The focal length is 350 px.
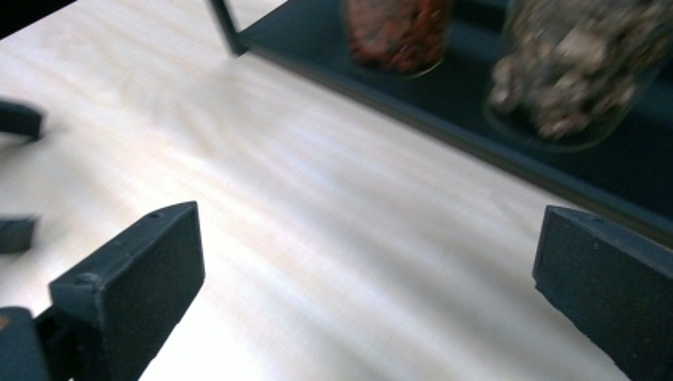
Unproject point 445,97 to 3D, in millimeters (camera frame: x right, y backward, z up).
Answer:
(62, -196, 53)

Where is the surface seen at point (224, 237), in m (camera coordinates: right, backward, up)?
(-0.057, -0.177, -0.024)

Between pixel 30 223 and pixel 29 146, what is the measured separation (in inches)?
3.84

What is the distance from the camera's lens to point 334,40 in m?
0.238

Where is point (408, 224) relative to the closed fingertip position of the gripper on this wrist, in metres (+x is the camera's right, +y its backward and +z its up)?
(0.027, -0.056, -0.010)

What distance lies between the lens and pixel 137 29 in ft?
1.020

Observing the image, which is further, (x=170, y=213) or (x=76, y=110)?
(x=76, y=110)

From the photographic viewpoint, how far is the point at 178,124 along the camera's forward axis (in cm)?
23.1

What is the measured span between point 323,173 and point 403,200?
47 millimetres

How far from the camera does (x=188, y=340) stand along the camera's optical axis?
0.491 ft

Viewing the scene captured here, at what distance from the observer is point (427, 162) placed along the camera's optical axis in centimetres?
18.8

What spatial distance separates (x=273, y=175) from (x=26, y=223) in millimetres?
126

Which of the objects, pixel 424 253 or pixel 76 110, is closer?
pixel 424 253

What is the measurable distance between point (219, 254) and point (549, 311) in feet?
0.491

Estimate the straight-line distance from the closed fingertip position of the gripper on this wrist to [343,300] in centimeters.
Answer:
5.7

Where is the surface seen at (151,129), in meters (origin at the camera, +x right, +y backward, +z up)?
(-0.125, -0.232, 0.041)

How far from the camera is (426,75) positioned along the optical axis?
8.25 inches

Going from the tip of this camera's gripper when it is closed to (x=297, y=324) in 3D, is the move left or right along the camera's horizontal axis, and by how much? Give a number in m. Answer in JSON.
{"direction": "left", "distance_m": 0.025}

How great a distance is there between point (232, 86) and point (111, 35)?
0.160 meters

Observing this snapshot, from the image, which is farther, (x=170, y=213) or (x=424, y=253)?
(x=424, y=253)

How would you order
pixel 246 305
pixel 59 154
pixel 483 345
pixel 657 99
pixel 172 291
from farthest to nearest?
pixel 59 154 → pixel 657 99 → pixel 246 305 → pixel 483 345 → pixel 172 291

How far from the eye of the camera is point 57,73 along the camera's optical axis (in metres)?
0.287

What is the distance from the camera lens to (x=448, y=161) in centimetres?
18.7

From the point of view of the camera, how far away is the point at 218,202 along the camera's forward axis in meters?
0.190

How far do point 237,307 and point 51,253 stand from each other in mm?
114

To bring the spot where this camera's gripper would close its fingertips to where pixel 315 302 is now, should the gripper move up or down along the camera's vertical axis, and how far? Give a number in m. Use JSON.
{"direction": "down", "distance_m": 0.043}

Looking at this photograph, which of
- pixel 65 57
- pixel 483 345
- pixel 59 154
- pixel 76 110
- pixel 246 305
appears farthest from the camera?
pixel 65 57
